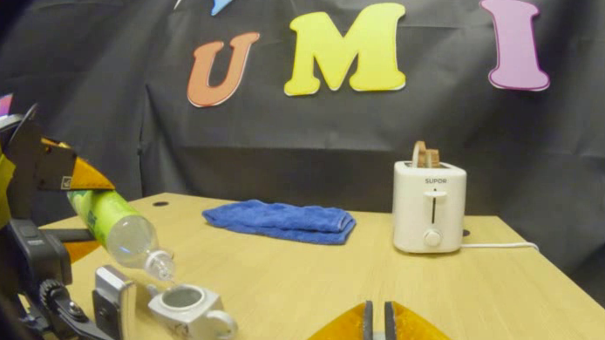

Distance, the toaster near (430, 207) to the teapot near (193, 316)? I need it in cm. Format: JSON {"estimate_cm": 38}
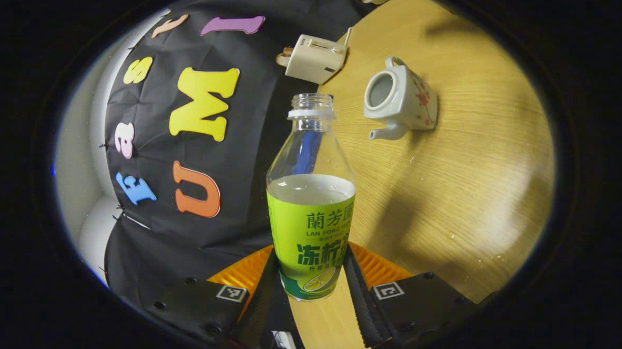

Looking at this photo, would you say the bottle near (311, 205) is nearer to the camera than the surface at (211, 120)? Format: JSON {"estimate": true}
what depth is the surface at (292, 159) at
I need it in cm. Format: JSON {"estimate_cm": 10}
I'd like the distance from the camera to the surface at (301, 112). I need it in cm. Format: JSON {"estimate_cm": 10}
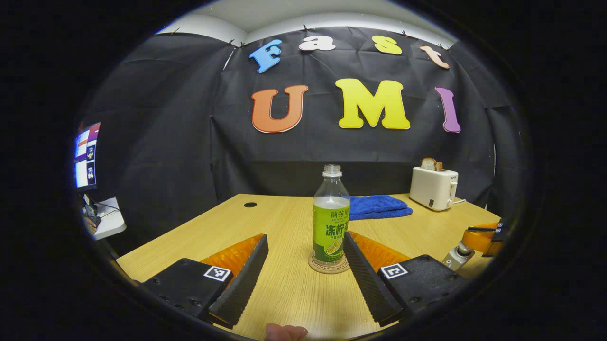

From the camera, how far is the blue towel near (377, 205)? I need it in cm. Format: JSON {"estimate_cm": 45}
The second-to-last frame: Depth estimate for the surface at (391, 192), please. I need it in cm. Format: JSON {"estimate_cm": 18}
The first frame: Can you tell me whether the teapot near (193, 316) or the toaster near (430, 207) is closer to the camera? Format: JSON {"estimate": "teapot"}
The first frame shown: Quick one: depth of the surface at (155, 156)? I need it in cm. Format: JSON {"estimate_cm": 106}
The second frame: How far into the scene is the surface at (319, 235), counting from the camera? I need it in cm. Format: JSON {"estimate_cm": 9}
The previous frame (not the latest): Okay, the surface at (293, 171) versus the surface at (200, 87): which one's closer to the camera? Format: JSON {"estimate": "surface at (293, 171)"}
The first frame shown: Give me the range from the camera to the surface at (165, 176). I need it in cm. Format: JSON {"estimate_cm": 105}
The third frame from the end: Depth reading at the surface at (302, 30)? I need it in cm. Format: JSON {"estimate_cm": 76}
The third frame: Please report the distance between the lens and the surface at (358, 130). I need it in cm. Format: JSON {"estimate_cm": 58}
